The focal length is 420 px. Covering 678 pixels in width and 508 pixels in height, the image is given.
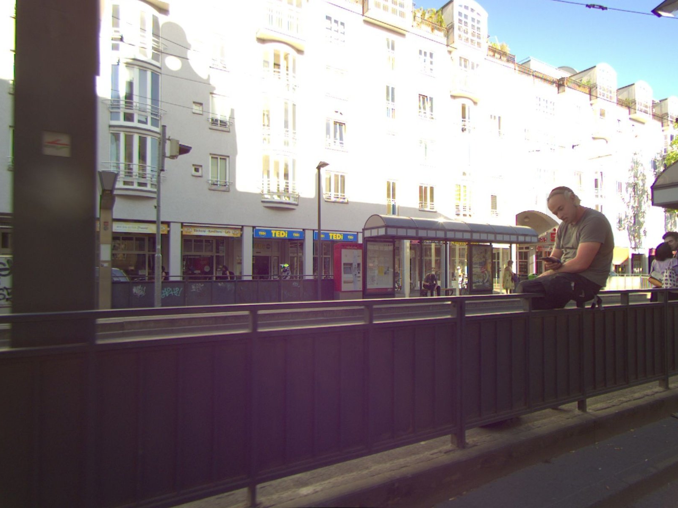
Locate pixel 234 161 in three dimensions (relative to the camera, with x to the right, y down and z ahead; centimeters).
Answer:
(-495, -421, 1984)

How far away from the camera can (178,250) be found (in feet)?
60.5

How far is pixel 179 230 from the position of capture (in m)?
21.2

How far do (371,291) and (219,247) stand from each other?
1264cm

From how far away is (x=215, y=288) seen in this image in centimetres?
1213

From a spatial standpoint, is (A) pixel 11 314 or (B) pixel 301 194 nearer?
(A) pixel 11 314

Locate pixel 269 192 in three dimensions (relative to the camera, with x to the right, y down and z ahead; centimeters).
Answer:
(-341, -289, 2055)

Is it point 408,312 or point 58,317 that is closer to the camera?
point 58,317

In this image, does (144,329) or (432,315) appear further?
(432,315)

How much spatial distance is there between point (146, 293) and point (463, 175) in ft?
72.4

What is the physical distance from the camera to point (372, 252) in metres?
14.9

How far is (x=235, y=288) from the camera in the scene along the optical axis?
490 inches

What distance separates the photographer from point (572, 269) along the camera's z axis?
3.26 metres

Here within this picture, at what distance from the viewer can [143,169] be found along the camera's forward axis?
17.6 metres

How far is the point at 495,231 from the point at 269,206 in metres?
10.6

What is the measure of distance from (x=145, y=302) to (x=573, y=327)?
1056 centimetres

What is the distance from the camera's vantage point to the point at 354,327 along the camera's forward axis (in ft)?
34.3

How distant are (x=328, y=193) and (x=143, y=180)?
904 centimetres

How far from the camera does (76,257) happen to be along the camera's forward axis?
1767mm

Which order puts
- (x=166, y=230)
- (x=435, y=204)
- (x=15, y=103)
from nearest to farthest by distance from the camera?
(x=15, y=103)
(x=166, y=230)
(x=435, y=204)

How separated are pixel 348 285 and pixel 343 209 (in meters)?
9.60

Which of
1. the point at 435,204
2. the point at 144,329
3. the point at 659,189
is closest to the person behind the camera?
the point at 659,189

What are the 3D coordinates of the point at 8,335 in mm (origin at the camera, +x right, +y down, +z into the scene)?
(-6394, 1511, 8050)
